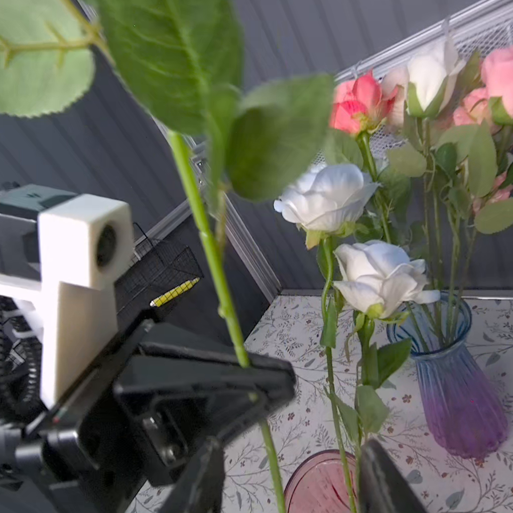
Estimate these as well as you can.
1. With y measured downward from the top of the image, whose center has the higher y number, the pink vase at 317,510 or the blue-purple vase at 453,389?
the pink vase
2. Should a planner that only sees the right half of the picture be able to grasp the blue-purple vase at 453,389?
yes
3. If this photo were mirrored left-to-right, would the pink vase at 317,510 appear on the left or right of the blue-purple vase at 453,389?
right
